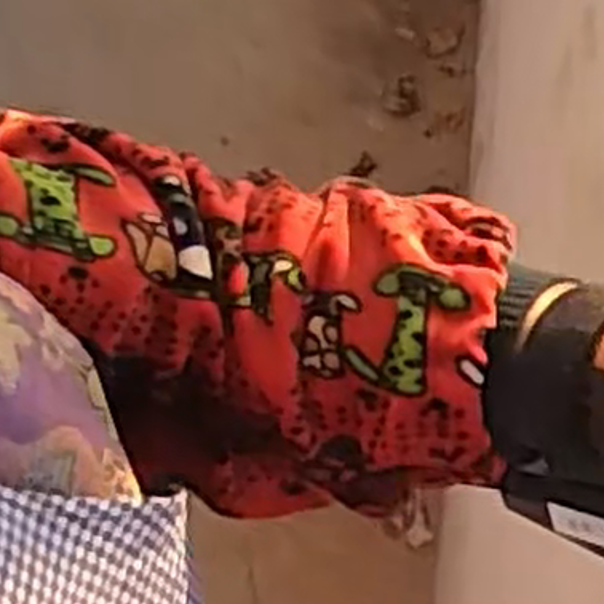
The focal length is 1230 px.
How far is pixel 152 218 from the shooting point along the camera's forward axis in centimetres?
41.5

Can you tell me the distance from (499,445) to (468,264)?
0.198 feet

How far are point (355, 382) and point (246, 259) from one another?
0.058 meters

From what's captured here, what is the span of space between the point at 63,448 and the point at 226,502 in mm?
121

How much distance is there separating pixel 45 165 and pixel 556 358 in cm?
17.7

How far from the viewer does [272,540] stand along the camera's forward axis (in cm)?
143.9

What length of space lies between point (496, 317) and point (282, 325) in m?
0.073

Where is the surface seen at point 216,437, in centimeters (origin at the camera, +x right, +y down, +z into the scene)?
(-3.0, 4.8, 44.1)

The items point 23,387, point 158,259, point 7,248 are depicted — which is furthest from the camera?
point 158,259

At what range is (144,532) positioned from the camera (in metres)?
0.366

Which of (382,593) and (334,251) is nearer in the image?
(334,251)

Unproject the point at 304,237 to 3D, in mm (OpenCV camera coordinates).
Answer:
(1, -23, 432)

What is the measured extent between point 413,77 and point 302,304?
1.365 metres

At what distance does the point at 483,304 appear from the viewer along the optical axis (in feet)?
1.280

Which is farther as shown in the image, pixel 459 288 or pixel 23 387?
pixel 459 288

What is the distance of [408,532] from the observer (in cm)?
151.7

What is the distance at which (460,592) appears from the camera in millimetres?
1432

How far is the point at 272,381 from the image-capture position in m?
0.418

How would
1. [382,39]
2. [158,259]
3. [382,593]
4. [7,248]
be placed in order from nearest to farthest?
[7,248], [158,259], [382,593], [382,39]

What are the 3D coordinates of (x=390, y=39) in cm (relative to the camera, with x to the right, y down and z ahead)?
(12.7, -37.8, 175.1)

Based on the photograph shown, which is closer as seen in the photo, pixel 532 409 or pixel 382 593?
pixel 532 409

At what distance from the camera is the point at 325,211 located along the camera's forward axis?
0.430m

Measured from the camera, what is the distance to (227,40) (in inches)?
72.66
